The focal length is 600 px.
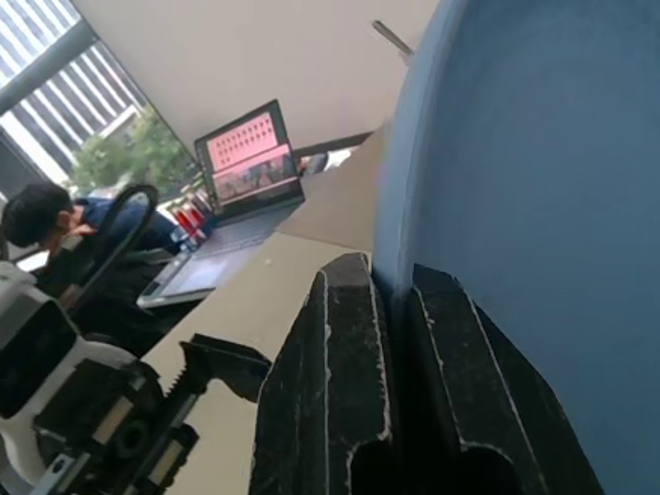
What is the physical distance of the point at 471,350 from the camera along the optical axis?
0.233 feet

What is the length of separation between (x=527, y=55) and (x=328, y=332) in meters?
0.094

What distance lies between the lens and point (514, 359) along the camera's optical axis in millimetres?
71

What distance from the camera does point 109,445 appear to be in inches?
9.31

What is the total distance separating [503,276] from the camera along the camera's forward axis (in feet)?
0.419

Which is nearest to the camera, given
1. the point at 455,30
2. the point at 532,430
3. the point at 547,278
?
the point at 532,430

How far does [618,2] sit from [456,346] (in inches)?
4.71

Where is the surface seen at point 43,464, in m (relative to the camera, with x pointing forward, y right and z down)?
(0.239, -0.113, 0.085)

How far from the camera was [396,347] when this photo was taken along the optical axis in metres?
0.080

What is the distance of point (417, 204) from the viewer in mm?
84

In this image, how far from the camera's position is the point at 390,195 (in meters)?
0.087

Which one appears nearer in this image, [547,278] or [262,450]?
[262,450]

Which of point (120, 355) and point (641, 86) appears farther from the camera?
point (120, 355)

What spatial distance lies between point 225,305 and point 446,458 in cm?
68.2

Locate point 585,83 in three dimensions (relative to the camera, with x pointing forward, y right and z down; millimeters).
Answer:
(147, 64, -41)

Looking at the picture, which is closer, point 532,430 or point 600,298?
point 532,430

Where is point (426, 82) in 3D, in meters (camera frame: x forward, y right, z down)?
(0.088, 0.014, -0.025)

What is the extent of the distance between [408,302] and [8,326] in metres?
0.197

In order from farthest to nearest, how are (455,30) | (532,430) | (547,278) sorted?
(547,278)
(455,30)
(532,430)

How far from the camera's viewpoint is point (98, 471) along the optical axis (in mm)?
236

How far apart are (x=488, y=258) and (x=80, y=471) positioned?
182 millimetres

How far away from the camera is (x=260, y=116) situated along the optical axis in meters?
1.262

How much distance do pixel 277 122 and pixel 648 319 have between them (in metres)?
1.130
